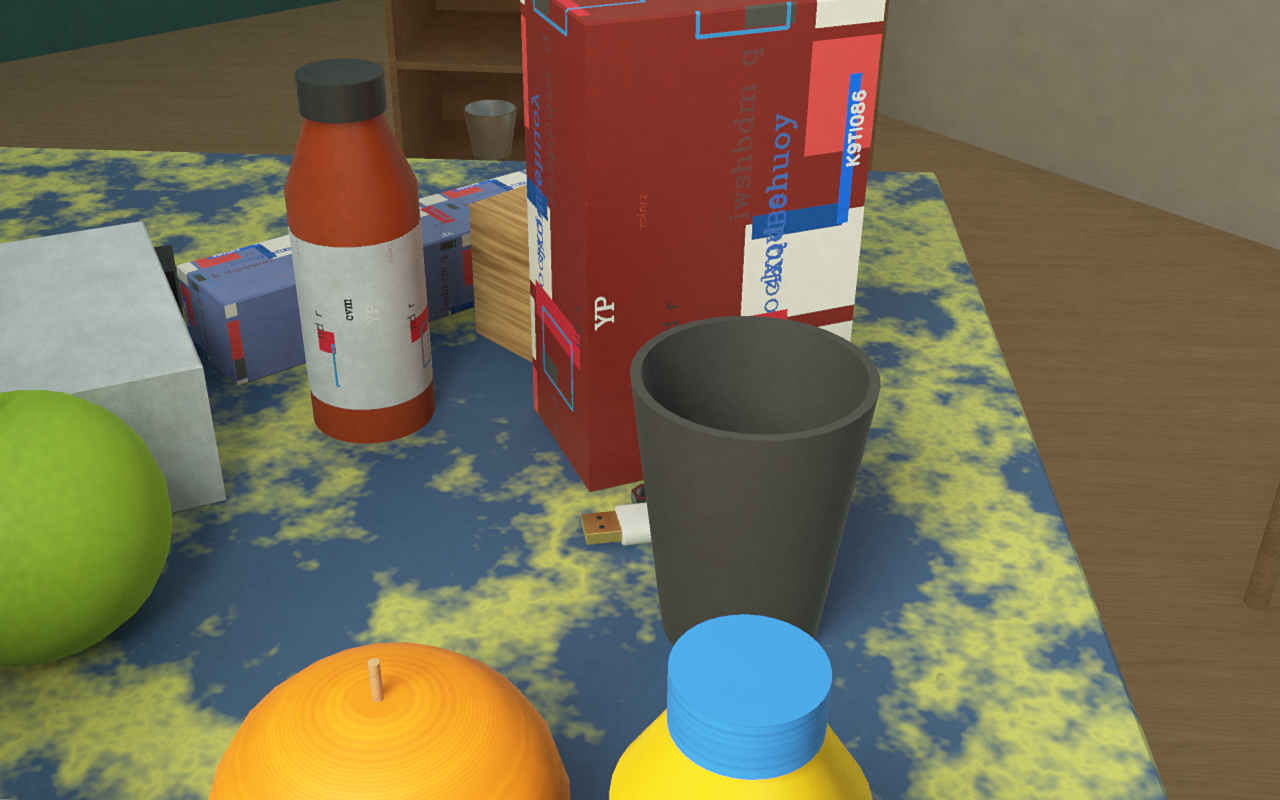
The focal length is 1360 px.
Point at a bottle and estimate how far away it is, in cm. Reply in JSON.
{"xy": [358, 258], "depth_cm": 47.5}
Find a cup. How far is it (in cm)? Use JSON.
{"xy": [743, 488], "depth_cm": 36.4}
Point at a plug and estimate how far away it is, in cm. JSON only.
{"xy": [618, 525], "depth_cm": 46.1}
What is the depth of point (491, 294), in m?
0.572
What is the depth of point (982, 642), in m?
0.421
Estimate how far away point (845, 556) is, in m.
0.457
